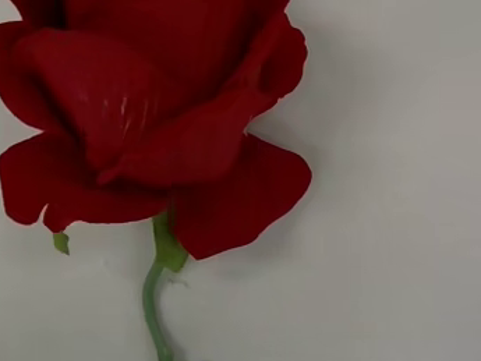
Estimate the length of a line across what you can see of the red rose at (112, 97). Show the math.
Actual span ≈ 7.9 cm
Edge pixels: (3, 101), (291, 91)
Apparent span = √((291 − 3)² + (101 − 91)²) = 288 px
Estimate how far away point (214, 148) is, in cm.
14.5
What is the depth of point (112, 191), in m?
0.146
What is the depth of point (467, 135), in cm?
17.5
